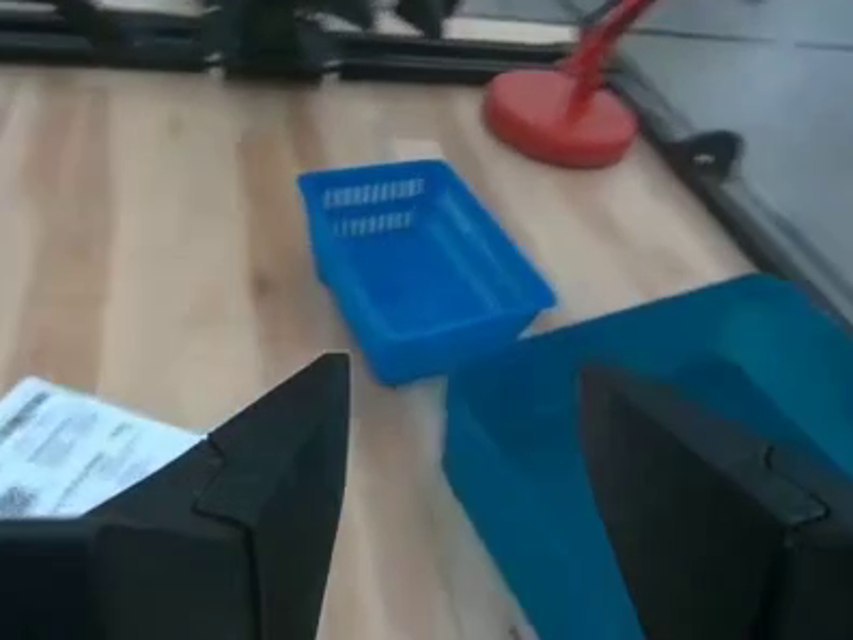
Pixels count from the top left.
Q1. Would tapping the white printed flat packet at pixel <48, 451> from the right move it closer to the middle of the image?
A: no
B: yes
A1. A

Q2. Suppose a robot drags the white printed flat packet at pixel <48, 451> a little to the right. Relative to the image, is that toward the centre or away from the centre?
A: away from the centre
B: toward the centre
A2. B

